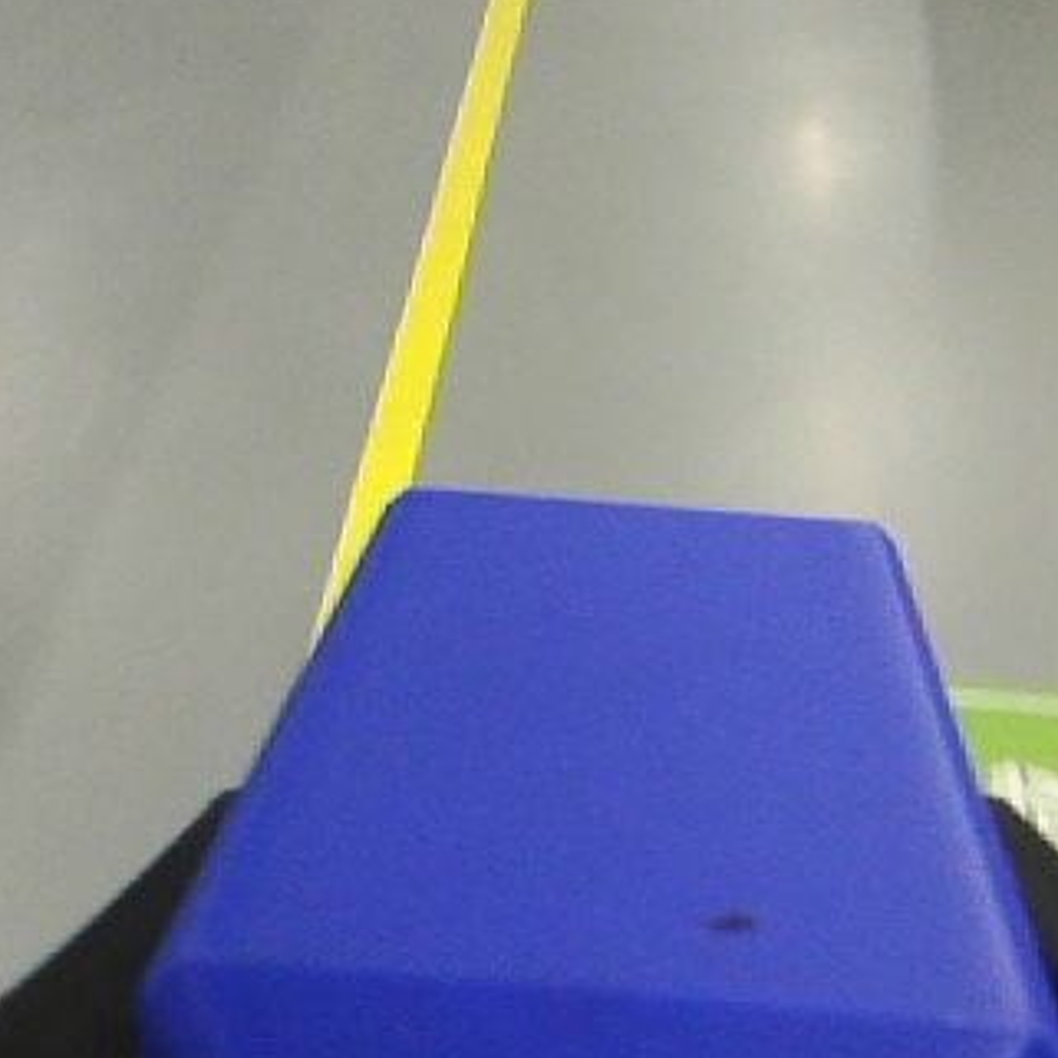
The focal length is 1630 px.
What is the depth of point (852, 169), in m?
2.196
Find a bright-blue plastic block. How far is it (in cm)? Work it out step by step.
Position in the image: (601, 1006)
Edge pixels: (179, 921), (1026, 921)
Apparent span = 1026 − 179 = 847 px
Real span ≈ 4.6 cm
Distance from the camera = focal length × real span ÷ apparent span = 1630 × 4.6 ÷ 847 = 8.9 cm
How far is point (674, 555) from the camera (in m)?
0.132
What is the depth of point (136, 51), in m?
2.335
